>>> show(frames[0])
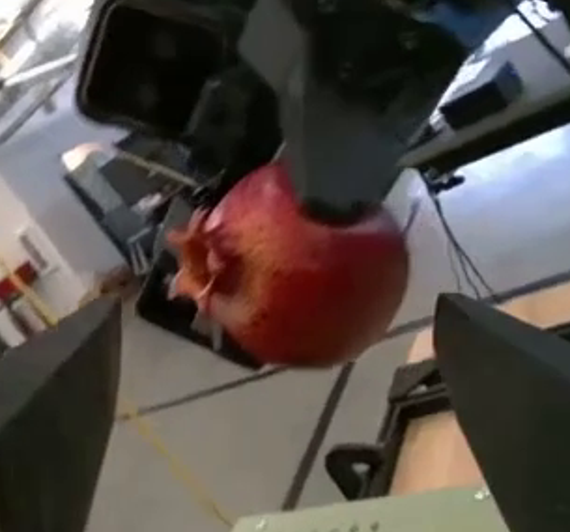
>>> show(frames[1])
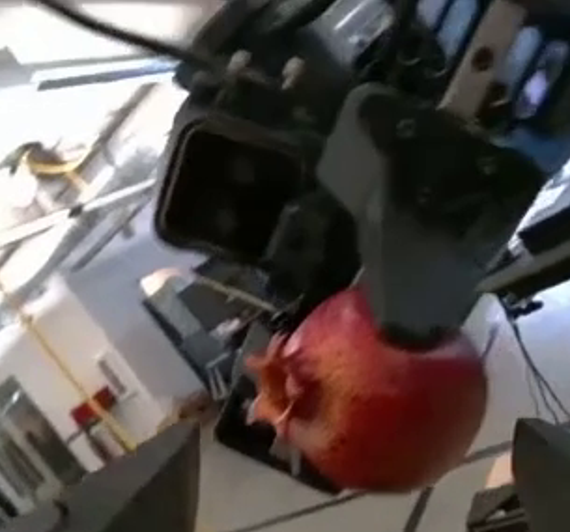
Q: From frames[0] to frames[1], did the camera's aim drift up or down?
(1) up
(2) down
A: 1
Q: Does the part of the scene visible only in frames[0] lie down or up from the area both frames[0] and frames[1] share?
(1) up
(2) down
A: 2
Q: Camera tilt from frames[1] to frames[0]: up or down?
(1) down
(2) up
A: 1
